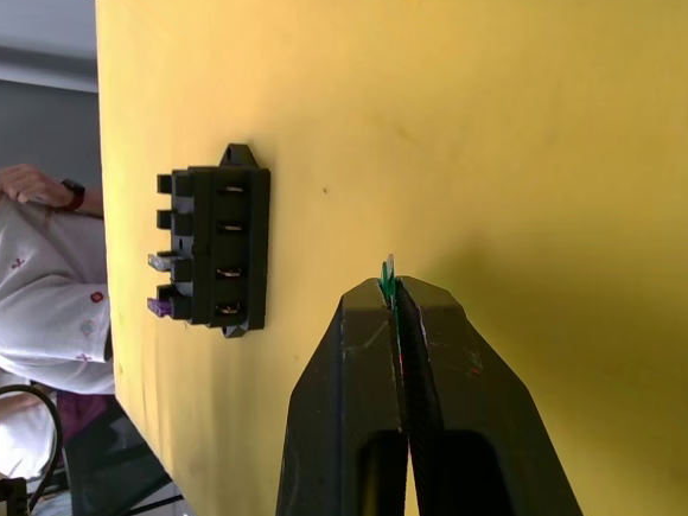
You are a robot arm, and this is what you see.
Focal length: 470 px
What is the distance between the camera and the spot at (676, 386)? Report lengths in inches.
The depth is 2.7 inches.

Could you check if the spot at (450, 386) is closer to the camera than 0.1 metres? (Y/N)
Y

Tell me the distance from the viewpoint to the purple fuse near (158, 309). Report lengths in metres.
The depth is 0.188 metres.

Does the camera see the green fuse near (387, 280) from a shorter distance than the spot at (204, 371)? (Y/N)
Y

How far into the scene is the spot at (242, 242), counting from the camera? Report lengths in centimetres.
18.0 centimetres or so.

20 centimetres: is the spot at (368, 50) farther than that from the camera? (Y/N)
N

